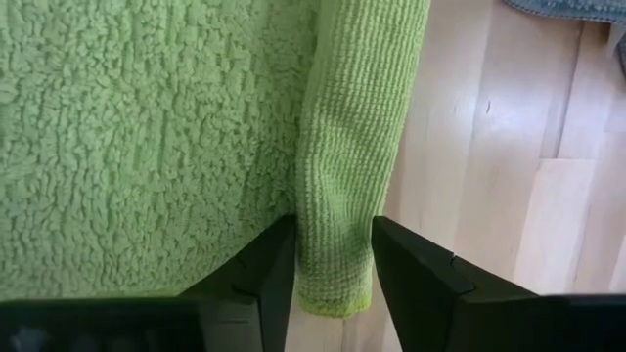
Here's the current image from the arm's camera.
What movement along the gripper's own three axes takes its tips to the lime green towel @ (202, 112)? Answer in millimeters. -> To get to the lime green towel: 43 mm to the left, 41 mm up and 2 mm back.
